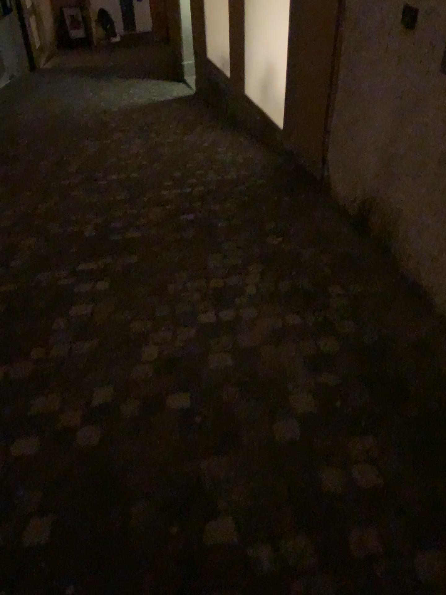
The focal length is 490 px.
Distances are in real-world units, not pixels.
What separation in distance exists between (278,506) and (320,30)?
3178 mm

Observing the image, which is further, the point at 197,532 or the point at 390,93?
the point at 390,93

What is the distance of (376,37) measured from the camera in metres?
2.44

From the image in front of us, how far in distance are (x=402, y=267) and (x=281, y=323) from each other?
2.38 ft

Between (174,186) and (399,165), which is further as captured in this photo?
(174,186)

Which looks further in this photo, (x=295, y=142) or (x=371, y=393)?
(x=295, y=142)

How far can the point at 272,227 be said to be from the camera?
9.75 ft

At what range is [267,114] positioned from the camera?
4672mm

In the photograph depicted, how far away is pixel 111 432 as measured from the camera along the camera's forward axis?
164cm

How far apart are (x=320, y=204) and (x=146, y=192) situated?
1277 millimetres

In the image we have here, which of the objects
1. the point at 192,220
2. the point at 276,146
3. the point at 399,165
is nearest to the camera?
the point at 399,165

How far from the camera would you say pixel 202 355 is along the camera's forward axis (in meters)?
1.95

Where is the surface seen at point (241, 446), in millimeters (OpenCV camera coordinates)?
(62, 495, 1573)

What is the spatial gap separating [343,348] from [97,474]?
1023mm

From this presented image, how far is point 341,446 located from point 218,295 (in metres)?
1.01

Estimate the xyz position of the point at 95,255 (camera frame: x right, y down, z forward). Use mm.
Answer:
(-716, -200, 2787)

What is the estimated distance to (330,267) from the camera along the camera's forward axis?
2.52 metres

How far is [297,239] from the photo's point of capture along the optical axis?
9.23ft

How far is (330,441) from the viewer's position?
1.55m

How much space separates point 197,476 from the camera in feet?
4.85

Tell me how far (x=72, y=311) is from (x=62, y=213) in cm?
133

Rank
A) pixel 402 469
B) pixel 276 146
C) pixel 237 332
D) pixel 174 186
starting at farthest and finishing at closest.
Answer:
pixel 276 146
pixel 174 186
pixel 237 332
pixel 402 469

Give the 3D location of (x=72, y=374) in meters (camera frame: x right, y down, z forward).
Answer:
(-0.58, 0.32, 1.90)
